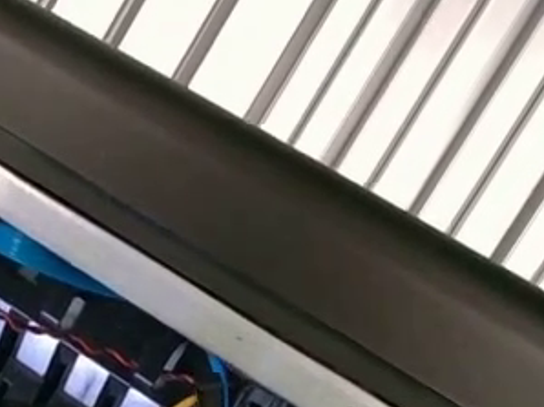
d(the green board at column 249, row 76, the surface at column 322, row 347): not in view
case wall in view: true
